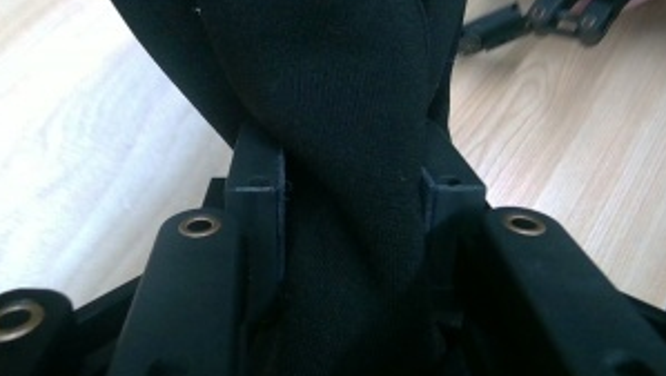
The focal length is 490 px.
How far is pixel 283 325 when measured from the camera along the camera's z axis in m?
0.090

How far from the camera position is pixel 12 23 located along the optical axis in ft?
0.728

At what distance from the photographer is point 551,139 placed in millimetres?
270

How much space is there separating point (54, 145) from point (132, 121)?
0.117ft

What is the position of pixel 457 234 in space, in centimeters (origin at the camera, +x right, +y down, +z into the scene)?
(2.2, 0.8, 9.0)

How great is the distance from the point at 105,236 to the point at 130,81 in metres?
0.076

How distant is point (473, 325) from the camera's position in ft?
0.275

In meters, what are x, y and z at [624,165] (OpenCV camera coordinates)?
(0.160, -0.013, 0.275)

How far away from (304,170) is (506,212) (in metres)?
0.038

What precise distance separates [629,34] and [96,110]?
12.40 inches

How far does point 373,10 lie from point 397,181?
0.033 m

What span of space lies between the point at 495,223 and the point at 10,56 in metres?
0.236

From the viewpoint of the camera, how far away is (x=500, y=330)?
0.073 meters

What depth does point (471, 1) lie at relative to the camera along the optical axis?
289 mm

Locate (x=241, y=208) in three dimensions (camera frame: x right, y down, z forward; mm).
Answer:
(-16, 3, 84)

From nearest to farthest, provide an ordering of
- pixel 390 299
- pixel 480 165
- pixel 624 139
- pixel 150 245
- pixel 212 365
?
pixel 212 365 < pixel 390 299 < pixel 150 245 < pixel 480 165 < pixel 624 139

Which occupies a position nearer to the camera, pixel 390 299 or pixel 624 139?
pixel 390 299

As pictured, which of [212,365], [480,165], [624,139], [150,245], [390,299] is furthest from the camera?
[624,139]

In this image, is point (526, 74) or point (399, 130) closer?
point (399, 130)

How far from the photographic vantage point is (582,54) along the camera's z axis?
0.294 metres

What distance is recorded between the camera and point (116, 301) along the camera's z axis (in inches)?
2.85

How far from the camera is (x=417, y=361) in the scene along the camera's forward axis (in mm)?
91

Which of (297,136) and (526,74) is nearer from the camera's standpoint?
(297,136)
